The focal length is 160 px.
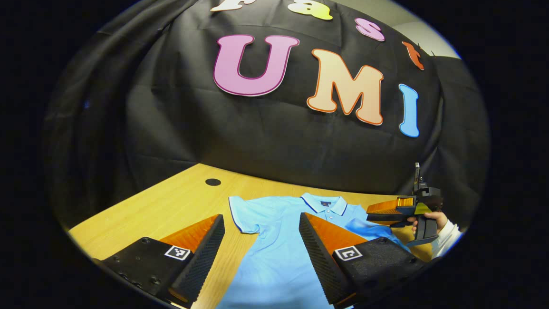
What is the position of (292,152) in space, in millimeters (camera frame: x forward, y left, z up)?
(545, -64, 9)

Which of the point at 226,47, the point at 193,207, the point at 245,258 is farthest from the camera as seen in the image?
the point at 226,47

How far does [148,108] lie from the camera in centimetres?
46.4

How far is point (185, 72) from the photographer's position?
0.456 metres

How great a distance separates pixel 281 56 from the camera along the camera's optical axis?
1.472 feet

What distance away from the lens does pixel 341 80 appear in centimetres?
47.0

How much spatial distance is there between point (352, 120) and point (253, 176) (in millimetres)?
456

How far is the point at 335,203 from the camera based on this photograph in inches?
18.16

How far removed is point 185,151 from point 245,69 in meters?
0.439

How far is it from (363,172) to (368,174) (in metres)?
0.031

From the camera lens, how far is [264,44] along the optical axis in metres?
0.438

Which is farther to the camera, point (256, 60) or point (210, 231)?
point (256, 60)

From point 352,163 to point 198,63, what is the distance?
2.515ft

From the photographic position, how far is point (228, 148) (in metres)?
0.549

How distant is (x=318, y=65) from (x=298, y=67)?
0.079 metres

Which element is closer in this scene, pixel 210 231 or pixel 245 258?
pixel 210 231

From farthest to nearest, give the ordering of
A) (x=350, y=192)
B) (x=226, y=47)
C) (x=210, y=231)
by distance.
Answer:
(x=350, y=192)
(x=226, y=47)
(x=210, y=231)

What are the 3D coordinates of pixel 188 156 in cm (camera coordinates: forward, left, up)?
(56.2, 35.5, -1.1)

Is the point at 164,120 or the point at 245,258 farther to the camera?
the point at 164,120

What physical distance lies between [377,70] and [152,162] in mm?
1106

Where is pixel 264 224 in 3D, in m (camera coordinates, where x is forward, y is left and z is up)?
(0.307, 0.021, -0.178)

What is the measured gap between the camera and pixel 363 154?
54.0 cm

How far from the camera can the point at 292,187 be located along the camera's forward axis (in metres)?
0.559
